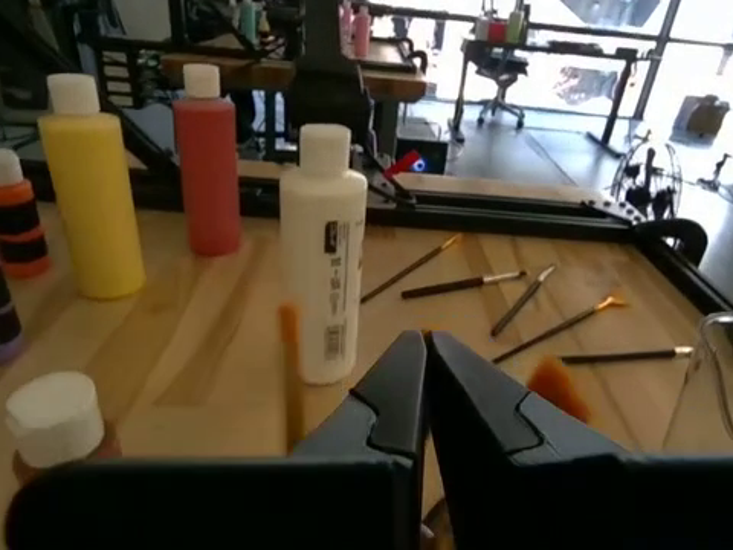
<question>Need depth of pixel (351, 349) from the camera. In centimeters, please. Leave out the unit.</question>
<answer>32.8</answer>
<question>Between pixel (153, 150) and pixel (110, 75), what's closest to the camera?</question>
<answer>pixel (153, 150)</answer>
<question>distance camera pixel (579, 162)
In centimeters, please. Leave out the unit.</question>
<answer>361.3</answer>
